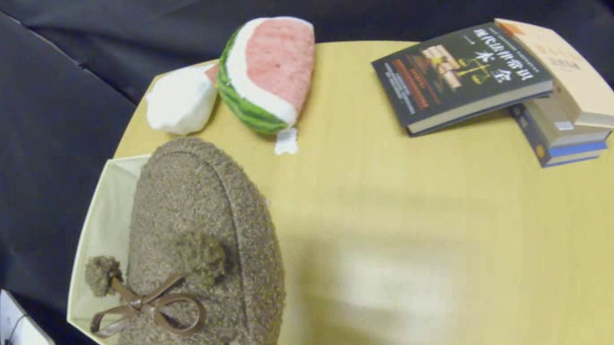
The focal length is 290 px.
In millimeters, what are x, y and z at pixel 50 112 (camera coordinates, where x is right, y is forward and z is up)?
(-846, 666, 303)

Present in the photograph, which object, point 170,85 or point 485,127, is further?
point 170,85

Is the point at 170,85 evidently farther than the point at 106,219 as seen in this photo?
Yes

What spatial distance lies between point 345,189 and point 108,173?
0.346 meters

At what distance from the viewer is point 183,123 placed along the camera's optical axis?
495mm

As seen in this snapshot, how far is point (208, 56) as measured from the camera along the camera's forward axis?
2.542 ft

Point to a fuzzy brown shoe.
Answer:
[203, 256]

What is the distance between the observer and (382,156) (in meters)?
0.429

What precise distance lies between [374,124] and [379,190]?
138 millimetres

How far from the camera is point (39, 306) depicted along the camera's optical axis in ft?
2.103

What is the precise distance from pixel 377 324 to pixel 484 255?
176 mm

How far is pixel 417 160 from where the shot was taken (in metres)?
0.412

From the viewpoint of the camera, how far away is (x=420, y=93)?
16.04 inches

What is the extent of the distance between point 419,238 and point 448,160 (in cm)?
14.9

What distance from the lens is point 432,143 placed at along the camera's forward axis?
0.422 m

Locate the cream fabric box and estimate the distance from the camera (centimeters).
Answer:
(107, 238), 33.9 centimeters

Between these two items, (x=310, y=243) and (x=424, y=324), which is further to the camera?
(x=310, y=243)

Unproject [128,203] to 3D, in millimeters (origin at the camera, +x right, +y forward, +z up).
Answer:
(-275, 384, -45)

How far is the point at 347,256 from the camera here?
0.358 meters
